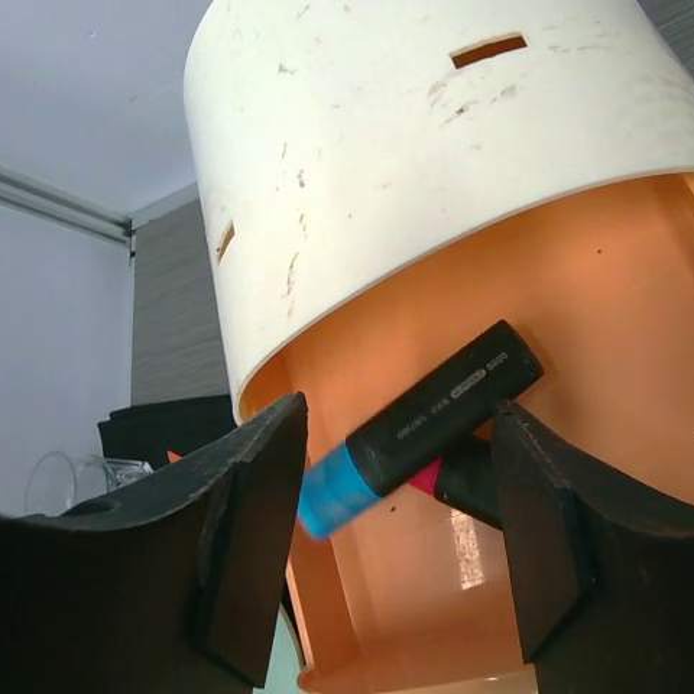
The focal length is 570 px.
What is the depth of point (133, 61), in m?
0.472
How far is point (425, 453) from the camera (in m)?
0.189
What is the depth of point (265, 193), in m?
0.193
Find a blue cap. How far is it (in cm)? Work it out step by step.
Pixel: (337, 492)
Edge pixels: (312, 469), (348, 520)
Size in the image = √((348 - 312)² + (520 - 469)²) = 62 px
Actual size ≈ 2.1 cm
Distance = focal length × actual size / size in the image = 570 × 2.1 / 62 = 19.3 cm
